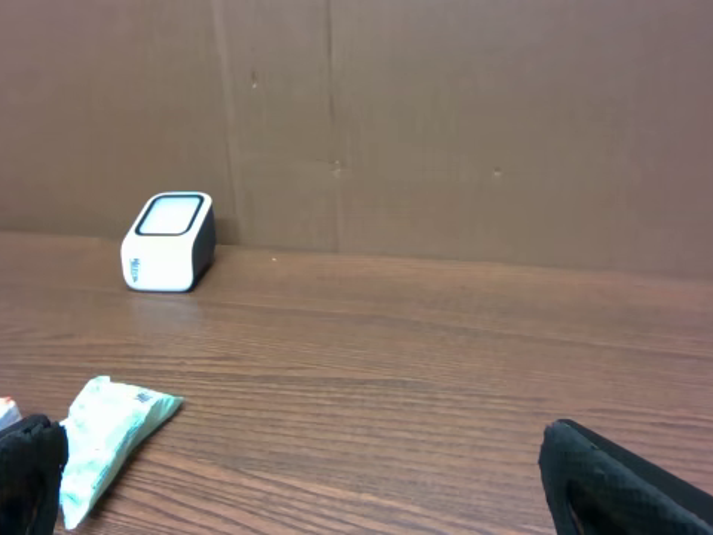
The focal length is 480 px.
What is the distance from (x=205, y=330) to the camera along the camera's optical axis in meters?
0.484

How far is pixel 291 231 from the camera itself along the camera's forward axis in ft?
2.191

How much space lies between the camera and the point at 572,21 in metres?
0.502

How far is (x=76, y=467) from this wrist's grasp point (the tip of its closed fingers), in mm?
270

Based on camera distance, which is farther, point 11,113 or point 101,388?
point 11,113

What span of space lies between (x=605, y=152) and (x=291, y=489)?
474mm

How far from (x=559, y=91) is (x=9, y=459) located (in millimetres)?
575

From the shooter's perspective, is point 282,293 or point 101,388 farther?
point 282,293

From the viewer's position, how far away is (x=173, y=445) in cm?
34.1

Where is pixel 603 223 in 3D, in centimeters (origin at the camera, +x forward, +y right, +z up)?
(57.8, 28.2, 5.0)

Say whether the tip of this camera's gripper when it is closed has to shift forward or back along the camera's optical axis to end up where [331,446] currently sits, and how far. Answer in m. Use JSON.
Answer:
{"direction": "forward", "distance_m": 0.248}

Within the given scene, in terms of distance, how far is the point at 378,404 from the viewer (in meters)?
0.384

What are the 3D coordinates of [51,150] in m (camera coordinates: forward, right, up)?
(0.713, -0.481, 0.184)

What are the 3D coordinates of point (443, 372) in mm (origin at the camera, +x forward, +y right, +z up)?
(421, 73, -89)

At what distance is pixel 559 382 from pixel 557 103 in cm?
30.3

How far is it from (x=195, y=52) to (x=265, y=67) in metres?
0.097

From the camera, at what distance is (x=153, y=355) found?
1.450 ft

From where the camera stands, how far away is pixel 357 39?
21.58 inches

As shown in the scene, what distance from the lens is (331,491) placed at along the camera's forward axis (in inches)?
12.14

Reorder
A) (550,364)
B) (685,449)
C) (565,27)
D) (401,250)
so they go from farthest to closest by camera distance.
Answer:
1. (401,250)
2. (565,27)
3. (550,364)
4. (685,449)

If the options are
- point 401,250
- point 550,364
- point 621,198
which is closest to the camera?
point 550,364

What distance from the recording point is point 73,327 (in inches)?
19.18

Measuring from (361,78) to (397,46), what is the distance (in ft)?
0.170

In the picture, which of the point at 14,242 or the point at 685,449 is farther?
the point at 14,242

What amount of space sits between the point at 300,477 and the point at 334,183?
15.59 inches

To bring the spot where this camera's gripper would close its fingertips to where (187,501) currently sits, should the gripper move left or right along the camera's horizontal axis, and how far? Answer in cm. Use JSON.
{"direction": "left", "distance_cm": 9.9}

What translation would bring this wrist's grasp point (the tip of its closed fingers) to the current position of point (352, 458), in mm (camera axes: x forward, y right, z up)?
(238, 6, -97)
